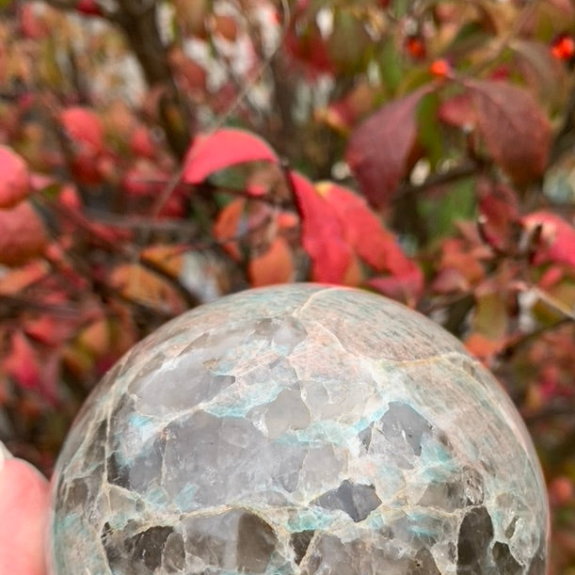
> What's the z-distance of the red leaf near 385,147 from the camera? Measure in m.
Looks like 0.299 metres.
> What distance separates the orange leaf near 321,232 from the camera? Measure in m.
Maybe 0.291 metres.
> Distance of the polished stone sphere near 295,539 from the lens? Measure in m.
0.238 metres from the camera.
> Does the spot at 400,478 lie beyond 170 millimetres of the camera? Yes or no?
yes
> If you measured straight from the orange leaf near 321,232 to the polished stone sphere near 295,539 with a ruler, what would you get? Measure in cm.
About 8.2 centimetres, straight-line.
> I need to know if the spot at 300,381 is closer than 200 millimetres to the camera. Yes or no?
no
